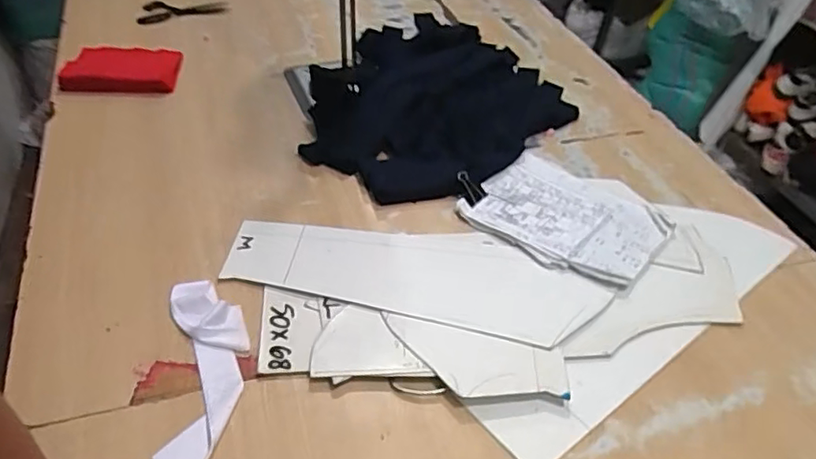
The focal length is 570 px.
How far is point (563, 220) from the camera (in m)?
0.91
